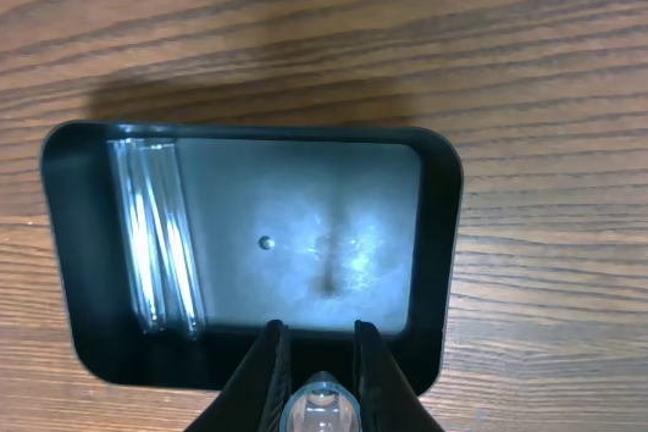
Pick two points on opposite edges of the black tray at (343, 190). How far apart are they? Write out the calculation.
Actual size: about 18.5 cm
Opposite edges: (58, 253), (452, 261)
Apparent size = sqrt((452 - 58)^2 + (261 - 253)^2) = 394 px
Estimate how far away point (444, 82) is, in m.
0.20
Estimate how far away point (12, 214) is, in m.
0.23
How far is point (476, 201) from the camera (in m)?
0.21
